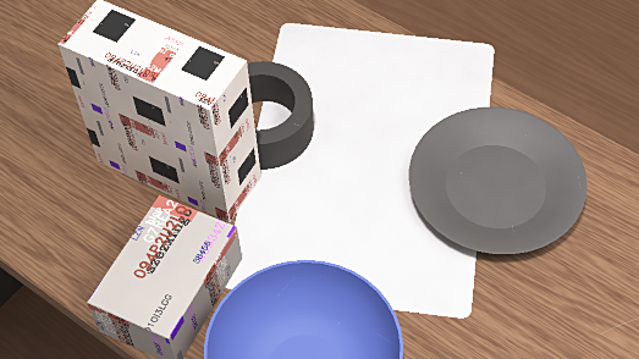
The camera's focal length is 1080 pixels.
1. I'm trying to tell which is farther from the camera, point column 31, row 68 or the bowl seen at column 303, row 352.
point column 31, row 68
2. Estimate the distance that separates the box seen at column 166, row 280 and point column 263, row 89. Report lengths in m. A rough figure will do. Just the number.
0.28
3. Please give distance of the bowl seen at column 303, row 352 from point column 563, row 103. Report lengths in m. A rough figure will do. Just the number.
1.12
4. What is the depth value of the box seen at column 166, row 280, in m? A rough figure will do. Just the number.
1.04
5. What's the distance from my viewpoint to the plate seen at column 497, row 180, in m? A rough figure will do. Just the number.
1.17
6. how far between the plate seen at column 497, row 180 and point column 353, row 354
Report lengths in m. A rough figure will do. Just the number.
0.26
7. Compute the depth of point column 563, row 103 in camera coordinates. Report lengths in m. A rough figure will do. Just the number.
2.03
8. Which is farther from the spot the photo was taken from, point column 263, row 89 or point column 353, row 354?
point column 263, row 89
